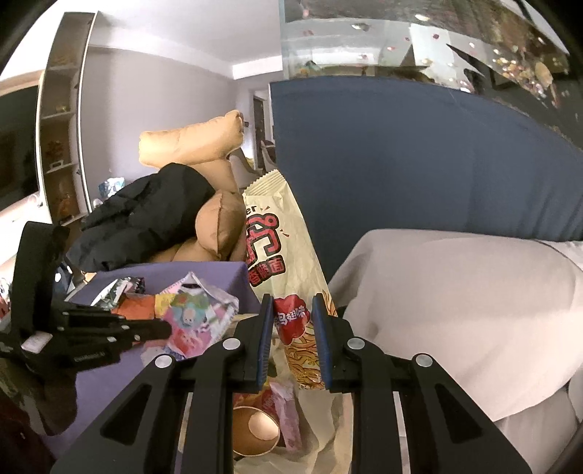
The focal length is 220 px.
Q: Which one is more in the foreground, the spot at pixel (160, 335) or the spot at pixel (218, 129)?
A: the spot at pixel (160, 335)
Q: Which one is more in the foreground, the spot at pixel (167, 289) or the spot at pixel (201, 111)?
A: the spot at pixel (167, 289)
Q: Which one is more in the foreground, the spot at pixel (379, 97) or the spot at pixel (230, 270)?
A: the spot at pixel (379, 97)
Q: How far is the spot at pixel (191, 266) from me, looking through this camera (cm)?
A: 53.5 cm
Q: Compute the norm of the vector from the spot at pixel (218, 129) to the spot at pixel (379, 97). Give it in cm.
A: 95.8 cm
Q: dist the spot at pixel (201, 111) to the spot at pixel (191, 266) (cm)?
A: 350.6 cm
